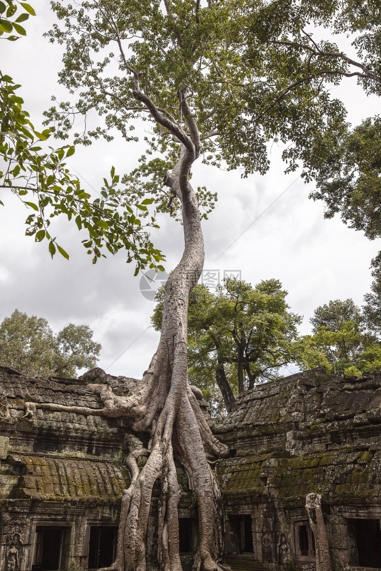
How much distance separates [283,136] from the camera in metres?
9.41

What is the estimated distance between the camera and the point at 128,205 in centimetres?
438

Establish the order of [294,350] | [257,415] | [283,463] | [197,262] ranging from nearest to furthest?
[283,463] → [257,415] → [197,262] → [294,350]

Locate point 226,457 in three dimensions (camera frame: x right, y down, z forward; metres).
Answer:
(0.78, 3.76, 10.87)

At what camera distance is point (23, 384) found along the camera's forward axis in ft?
31.2

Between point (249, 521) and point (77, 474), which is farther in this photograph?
point (249, 521)

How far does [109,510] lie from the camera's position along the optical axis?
870 cm

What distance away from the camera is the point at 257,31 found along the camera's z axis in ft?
29.0

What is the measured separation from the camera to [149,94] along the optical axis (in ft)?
43.9

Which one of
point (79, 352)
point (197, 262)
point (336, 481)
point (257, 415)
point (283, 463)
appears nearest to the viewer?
point (336, 481)

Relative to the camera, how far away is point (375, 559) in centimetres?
838

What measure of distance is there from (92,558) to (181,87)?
427 inches

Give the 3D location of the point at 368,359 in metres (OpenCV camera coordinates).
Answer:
(7.91, 3.30, 22.20)

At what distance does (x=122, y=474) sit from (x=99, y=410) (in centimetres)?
130

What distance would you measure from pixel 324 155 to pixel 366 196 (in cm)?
509

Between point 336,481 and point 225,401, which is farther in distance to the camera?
point 225,401

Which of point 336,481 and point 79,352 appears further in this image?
point 79,352

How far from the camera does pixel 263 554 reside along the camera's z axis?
8648 millimetres

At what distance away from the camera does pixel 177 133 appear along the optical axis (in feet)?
41.1

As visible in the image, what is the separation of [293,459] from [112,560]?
3933mm

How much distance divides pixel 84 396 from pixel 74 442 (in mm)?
1032

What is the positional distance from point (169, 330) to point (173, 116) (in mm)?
7919

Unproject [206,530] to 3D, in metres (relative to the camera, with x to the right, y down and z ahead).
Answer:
(0.30, 4.55, 9.23)
